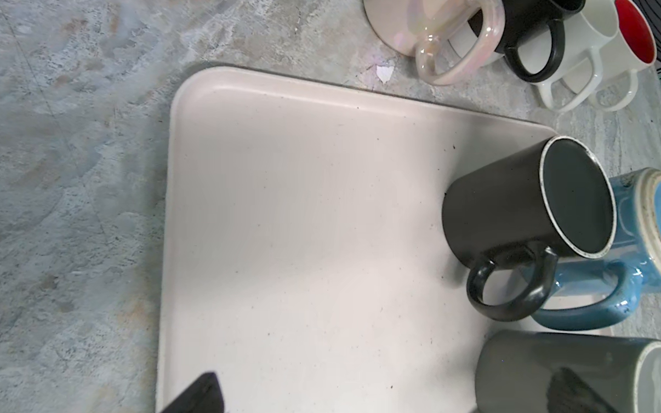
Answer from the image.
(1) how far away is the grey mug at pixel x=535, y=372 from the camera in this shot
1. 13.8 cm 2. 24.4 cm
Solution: 2. 24.4 cm
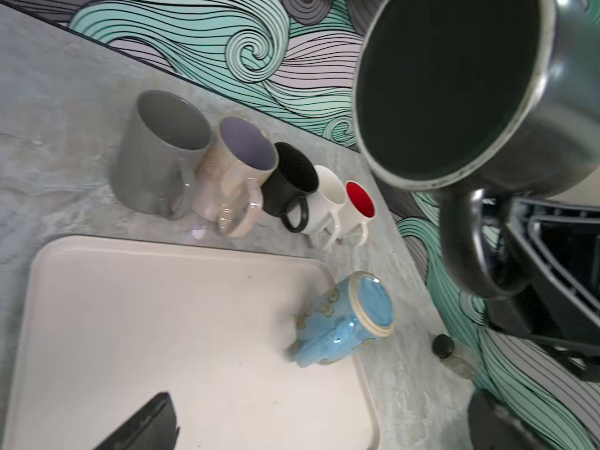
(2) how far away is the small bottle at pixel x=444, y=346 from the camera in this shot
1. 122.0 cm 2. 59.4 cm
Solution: 2. 59.4 cm
